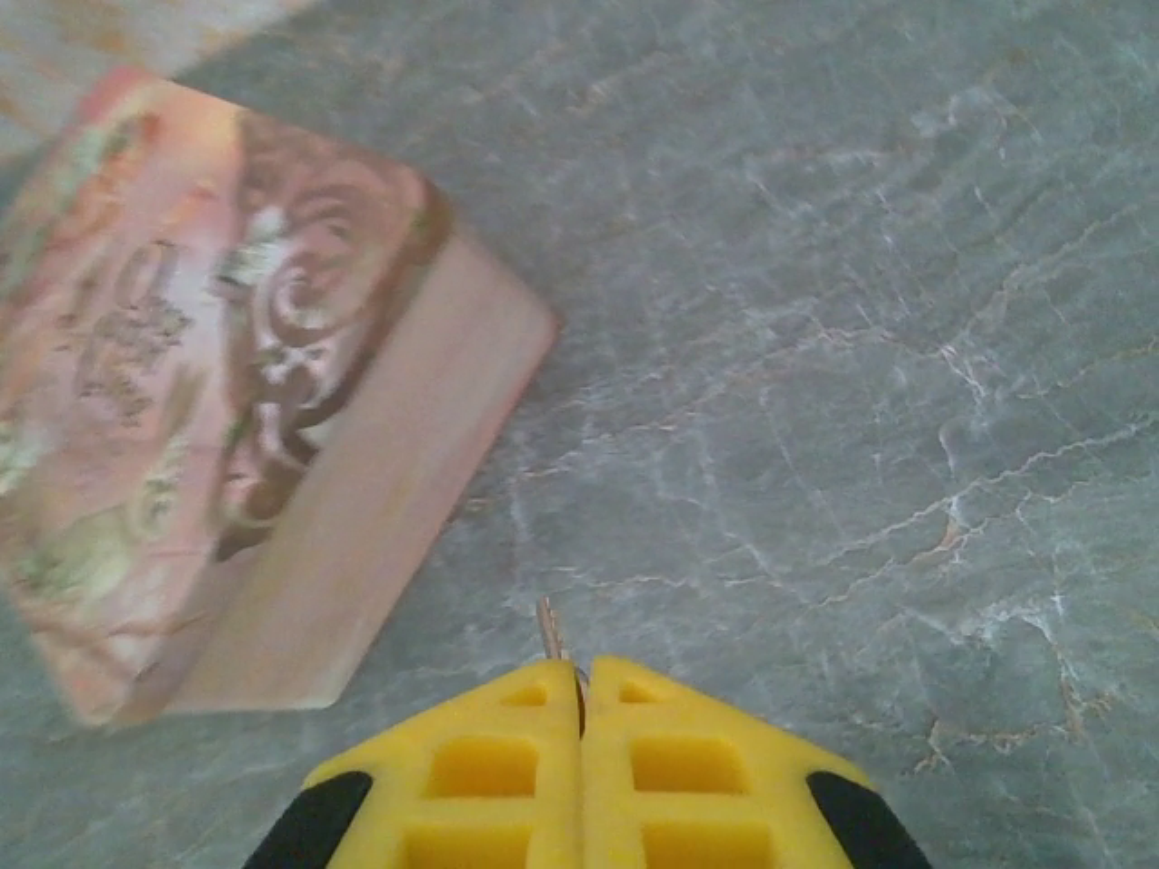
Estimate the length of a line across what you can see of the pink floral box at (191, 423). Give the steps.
Real size ~ 17.5 cm
Endpoints: (47, 664), (357, 149)
Apparent size = sqrt((357 - 47)**2 + (664 - 149)**2) = 601 px
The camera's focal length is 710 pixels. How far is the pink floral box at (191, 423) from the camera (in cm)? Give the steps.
Depth = focal length * real size / apparent size = 710 * 17.5 / 601 = 20.7 cm
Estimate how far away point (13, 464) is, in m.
0.247
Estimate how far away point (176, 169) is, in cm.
25.8
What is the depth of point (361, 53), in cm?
38.6
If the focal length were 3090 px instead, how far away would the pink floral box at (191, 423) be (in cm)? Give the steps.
Depth = focal length * real size / apparent size = 3090 * 17.5 / 601 = 90.0 cm
